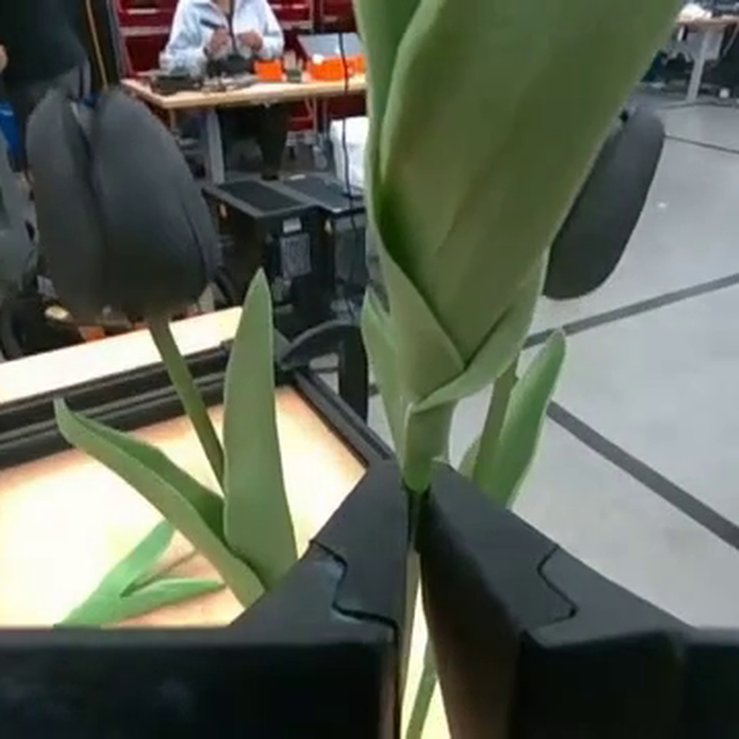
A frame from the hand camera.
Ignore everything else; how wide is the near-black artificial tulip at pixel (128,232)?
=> 3.1 cm
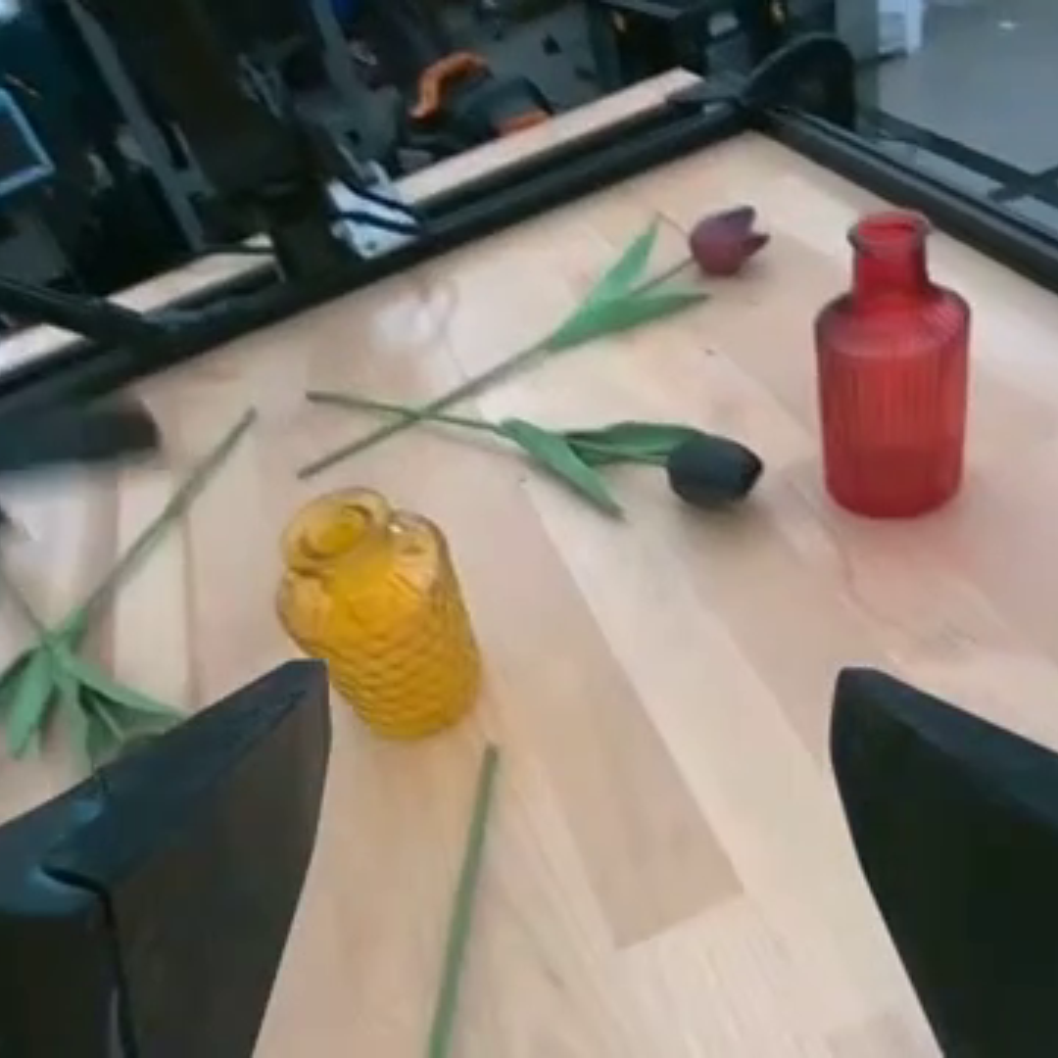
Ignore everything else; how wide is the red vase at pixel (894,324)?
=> 5.5 cm
